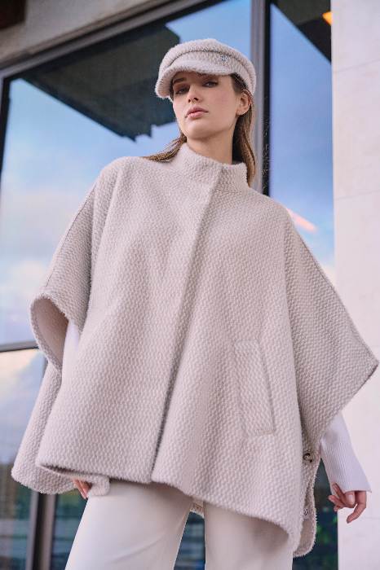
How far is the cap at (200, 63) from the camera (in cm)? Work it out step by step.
Opposite edges: (157, 74), (255, 71)
True size ~ 20.5 cm
Size in pixels = sqrt((255 - 157)**2 + (74 - 71)**2) = 98 px
Focal length ~ 780 px
Depth = focal length * true size / size in pixels = 780 * 20.5 / 98 = 163.2 cm
